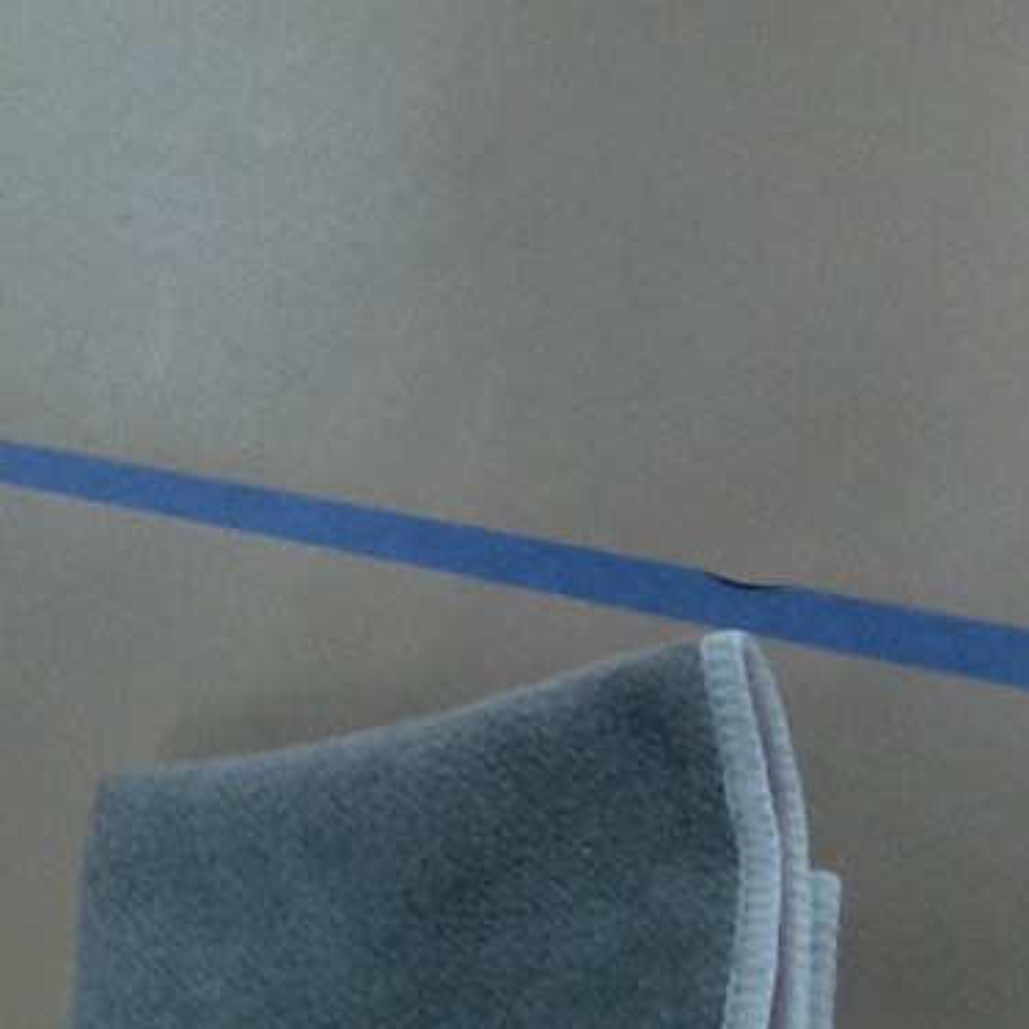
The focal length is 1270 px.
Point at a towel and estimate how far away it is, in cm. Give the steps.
Position in the image: (452, 997)
Endpoints: (75, 976), (832, 976)
Apparent size = 832 - 75 = 757 px
Actual size ≈ 13.1 cm
Distance from the camera = focal length × actual size / apparent size = 1270 × 13.1 / 757 = 22.0 cm
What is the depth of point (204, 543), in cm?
26.6
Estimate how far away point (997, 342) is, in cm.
22.7
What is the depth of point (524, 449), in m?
0.250
